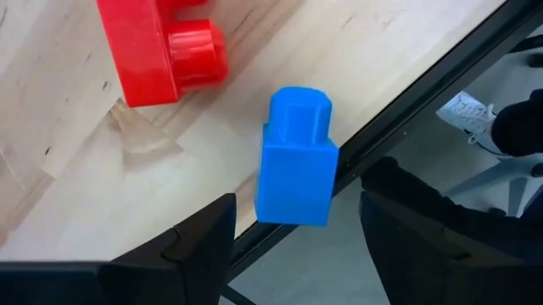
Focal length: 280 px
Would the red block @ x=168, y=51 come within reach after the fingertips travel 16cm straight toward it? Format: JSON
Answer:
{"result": true}
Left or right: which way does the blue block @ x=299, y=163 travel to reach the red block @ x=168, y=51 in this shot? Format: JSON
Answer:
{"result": "left"}
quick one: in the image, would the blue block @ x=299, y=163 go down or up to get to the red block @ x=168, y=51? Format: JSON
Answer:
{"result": "up"}
